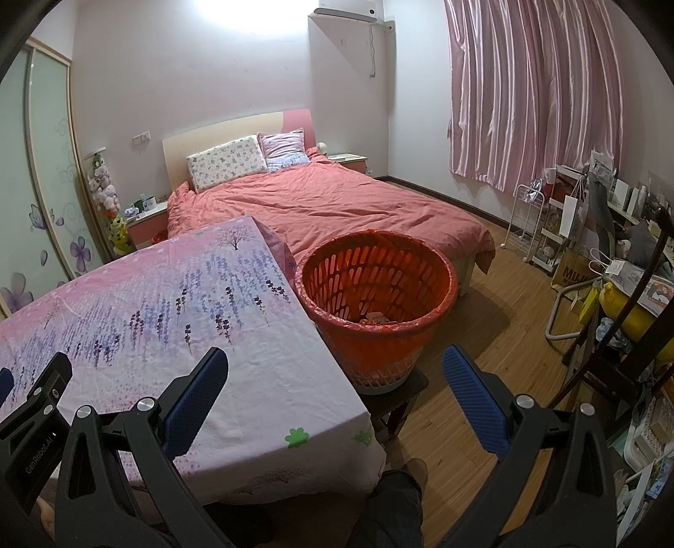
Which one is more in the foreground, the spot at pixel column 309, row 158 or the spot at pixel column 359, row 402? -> The spot at pixel column 359, row 402
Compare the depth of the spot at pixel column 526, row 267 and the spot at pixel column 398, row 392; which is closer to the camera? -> The spot at pixel column 398, row 392
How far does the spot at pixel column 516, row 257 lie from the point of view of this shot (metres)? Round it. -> 1.6 metres
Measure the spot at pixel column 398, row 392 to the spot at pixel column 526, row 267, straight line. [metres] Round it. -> 1.7 metres
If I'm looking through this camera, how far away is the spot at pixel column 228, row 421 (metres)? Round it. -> 0.2 metres
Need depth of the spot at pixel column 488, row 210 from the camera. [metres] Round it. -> 2.2 metres
